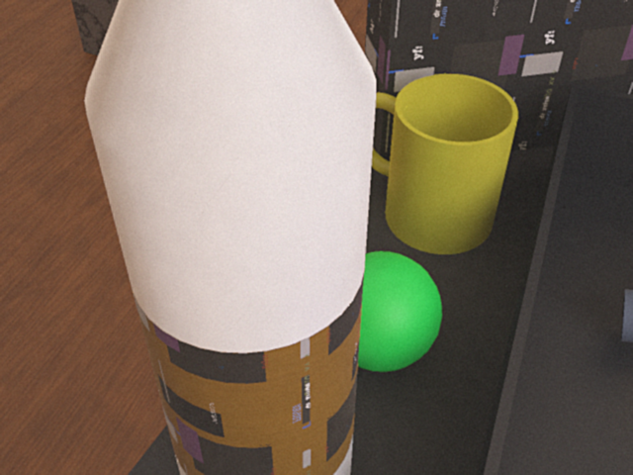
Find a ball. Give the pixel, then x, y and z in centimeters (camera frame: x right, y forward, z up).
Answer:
[397,312], at (4.2, 39.1, -3.9)

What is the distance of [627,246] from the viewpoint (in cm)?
50.2

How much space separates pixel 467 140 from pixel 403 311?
17.4 cm

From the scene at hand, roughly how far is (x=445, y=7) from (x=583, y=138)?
0.140 meters

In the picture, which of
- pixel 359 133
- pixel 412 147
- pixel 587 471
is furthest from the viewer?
pixel 412 147

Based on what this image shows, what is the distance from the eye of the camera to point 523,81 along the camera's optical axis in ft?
1.747

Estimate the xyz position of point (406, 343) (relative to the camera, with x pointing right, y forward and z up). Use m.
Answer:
(0.047, 0.396, -0.056)

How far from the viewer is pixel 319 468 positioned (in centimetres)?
33.0

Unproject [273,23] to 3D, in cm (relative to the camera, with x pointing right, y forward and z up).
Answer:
(-1.1, 19.2, 5.4)

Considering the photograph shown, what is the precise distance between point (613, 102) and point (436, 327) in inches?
8.46

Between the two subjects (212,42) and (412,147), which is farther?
(412,147)

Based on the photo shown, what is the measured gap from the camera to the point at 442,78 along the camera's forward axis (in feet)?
1.601

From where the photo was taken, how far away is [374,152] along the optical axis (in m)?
0.529

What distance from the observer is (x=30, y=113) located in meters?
2.006

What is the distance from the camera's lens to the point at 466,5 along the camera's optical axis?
0.480 m

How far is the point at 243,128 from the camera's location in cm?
19.6

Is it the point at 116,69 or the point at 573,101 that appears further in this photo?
the point at 573,101

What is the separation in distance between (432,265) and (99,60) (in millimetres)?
318
